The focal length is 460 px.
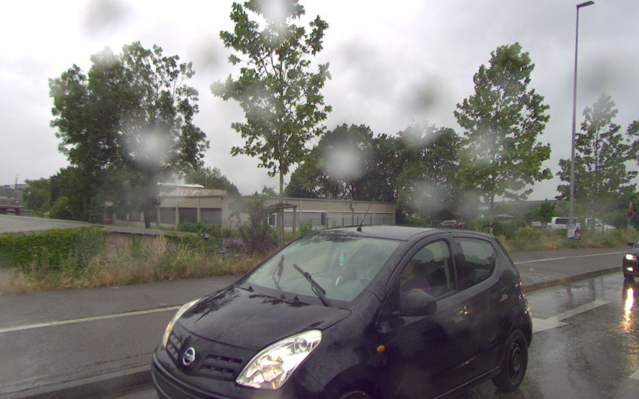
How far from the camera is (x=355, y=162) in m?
76.2

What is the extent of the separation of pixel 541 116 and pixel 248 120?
44.7 feet

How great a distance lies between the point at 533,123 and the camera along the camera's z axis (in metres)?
21.0

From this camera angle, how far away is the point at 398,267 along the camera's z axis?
385 centimetres

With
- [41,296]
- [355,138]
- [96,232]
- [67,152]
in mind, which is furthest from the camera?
[355,138]

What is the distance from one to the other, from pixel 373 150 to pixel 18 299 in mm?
67753

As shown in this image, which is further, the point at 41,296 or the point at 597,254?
the point at 597,254

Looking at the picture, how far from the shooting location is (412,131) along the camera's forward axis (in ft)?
226

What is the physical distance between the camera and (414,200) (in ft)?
211

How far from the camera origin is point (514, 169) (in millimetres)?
19579

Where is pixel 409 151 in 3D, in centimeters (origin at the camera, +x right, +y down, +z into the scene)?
(1274, -669, 6828)

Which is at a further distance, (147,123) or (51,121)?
(147,123)

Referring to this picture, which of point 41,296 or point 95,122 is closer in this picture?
point 41,296

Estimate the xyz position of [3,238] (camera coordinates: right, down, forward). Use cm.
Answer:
(-1181, 138, 1598)

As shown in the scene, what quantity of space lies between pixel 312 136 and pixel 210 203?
36949mm

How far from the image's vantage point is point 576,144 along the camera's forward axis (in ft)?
83.1

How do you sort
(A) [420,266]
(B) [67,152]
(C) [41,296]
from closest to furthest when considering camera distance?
(A) [420,266], (C) [41,296], (B) [67,152]

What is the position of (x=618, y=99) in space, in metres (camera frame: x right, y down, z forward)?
(17.00, -5.52, 28.59)

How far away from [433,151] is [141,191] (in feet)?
145

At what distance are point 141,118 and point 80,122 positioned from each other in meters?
5.04

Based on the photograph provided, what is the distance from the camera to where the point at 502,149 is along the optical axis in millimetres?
20485

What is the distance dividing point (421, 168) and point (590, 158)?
33786 mm

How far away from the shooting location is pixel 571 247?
75.7 ft
